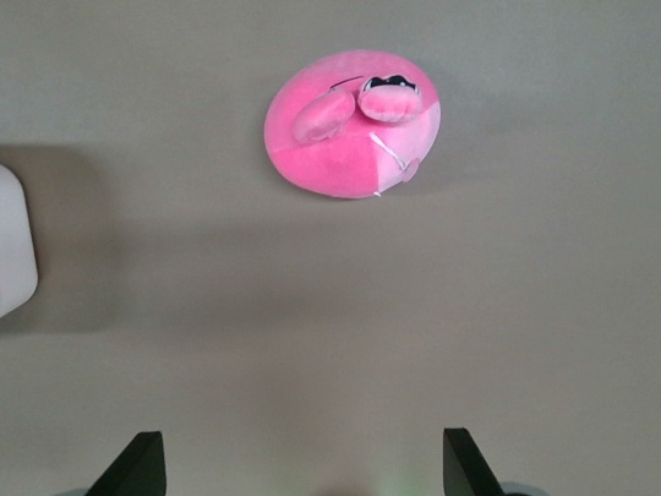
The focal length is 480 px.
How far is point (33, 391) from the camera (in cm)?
68.9
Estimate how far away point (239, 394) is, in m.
0.677
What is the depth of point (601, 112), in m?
0.560
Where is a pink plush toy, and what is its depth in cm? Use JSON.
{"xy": [353, 121], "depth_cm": 42.7}
